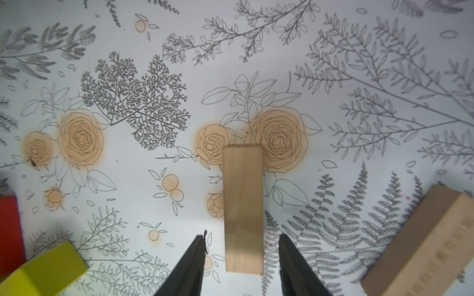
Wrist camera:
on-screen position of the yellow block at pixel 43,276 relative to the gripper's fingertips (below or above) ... below
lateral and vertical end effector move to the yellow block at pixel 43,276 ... 14.0 cm to the left and 4.1 cm down
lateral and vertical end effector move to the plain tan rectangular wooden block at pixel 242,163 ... 0.1 cm to the right and 3.6 cm up
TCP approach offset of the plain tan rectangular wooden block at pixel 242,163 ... 2.3 cm
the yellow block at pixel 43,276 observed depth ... 11.8 cm
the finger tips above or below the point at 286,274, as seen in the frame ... above
